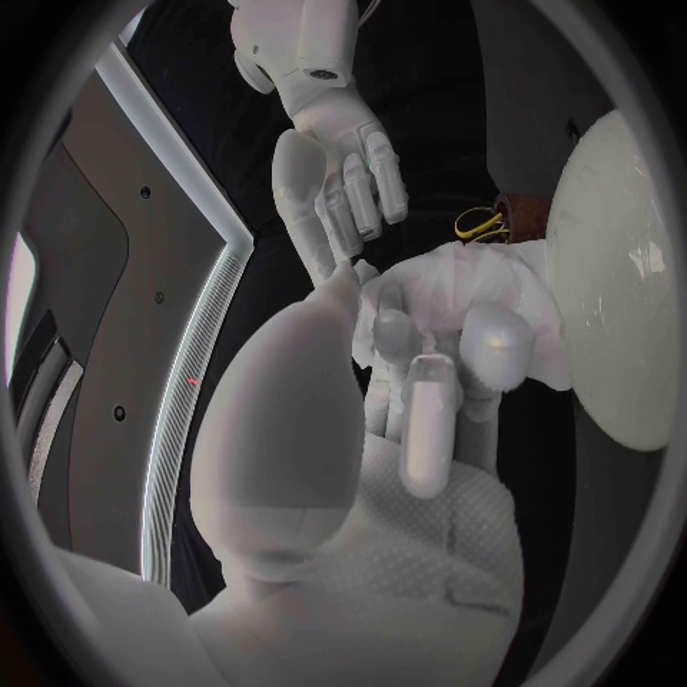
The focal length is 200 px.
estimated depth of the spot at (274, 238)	1.260 m.
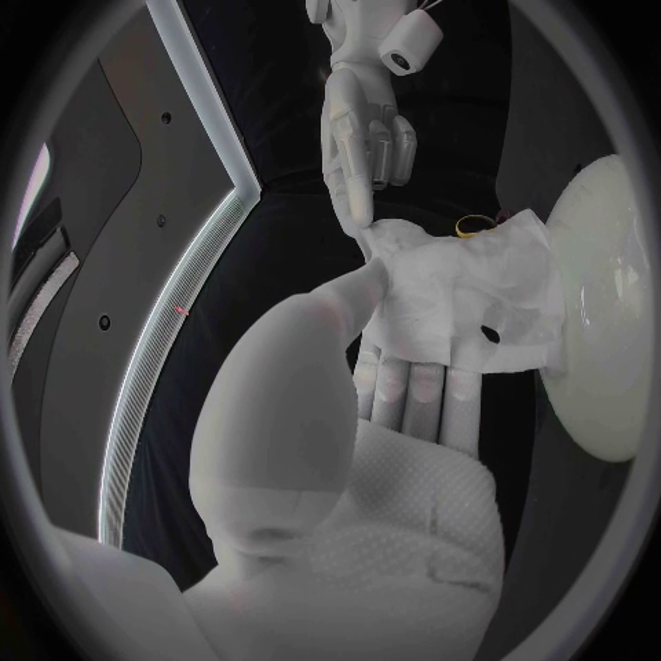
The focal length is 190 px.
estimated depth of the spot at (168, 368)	0.914 m.
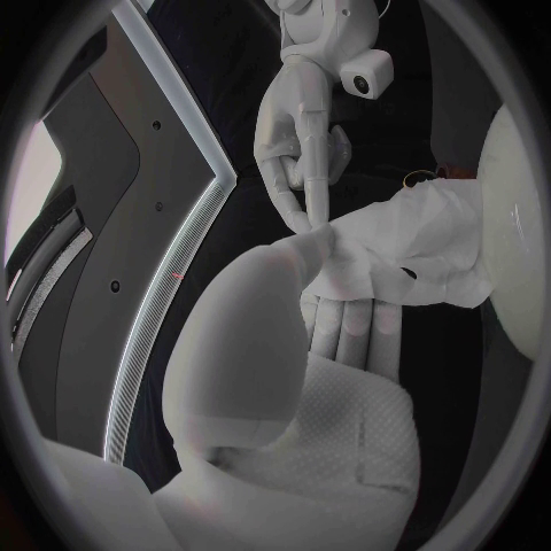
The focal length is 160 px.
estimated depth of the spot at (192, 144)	1.017 m.
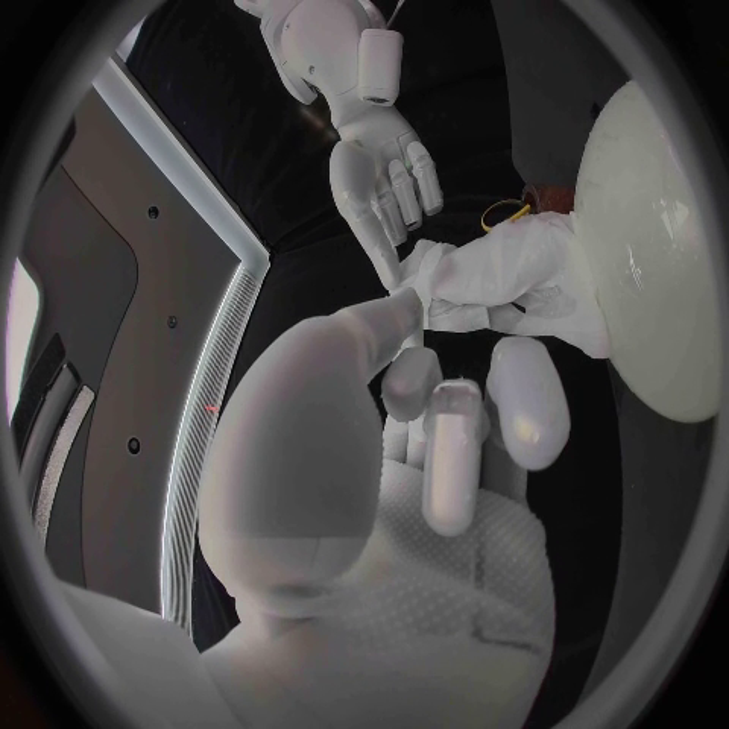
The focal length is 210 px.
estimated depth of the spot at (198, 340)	0.989 m.
